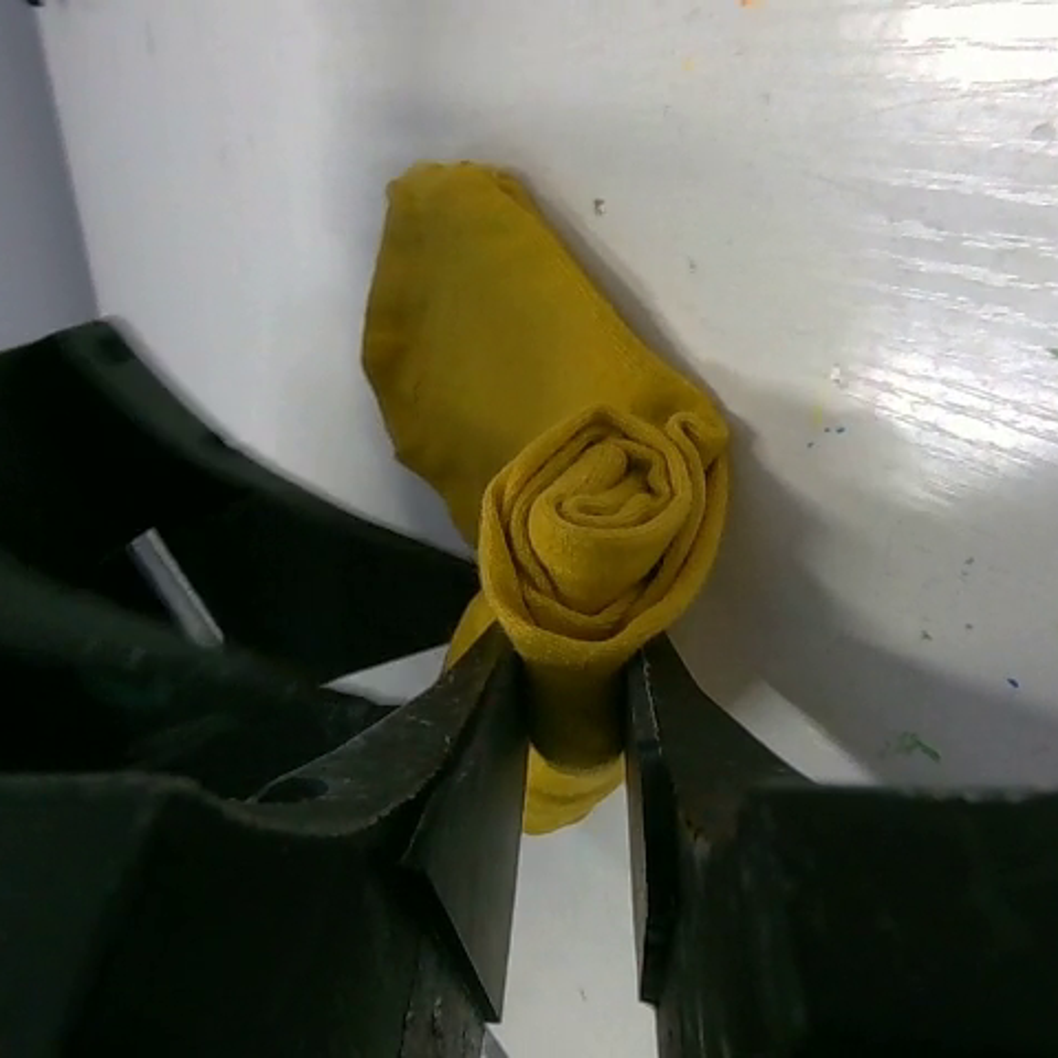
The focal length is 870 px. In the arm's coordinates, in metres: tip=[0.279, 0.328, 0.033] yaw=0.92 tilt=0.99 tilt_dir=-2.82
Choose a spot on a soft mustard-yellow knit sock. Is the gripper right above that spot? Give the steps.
Soft mustard-yellow knit sock: at (589, 516)
Where the gripper would land: (675, 595)
Offset right in the image ≈ 0.010 m, after correcting for the viewing angle (in raw pixels, the point is left of the landing spot)
Offset up in the image ≈ 0.025 m
Image right, in the arm's axes = (cos(yaw), sin(yaw)) = (cos(0.92), sin(0.92)) = (0.606, 0.796)
Image up, in the arm's axes = (-sin(yaw), cos(yaw)) = (-0.796, 0.606)
Move = offset right × image right + offset up × image up = 0.010 × (0.606, 0.796) + 0.025 × (-0.796, 0.606) = (-0.014, 0.023) m
Target = tip + move = (0.279, 0.328) + (-0.014, 0.023) = (0.265, 0.351) m
Distance to move = √((-0.014)² + 0.023²) = 0.027 m
Lined up (within 0.02 m)? 0.027 ≥ 0.02, so no
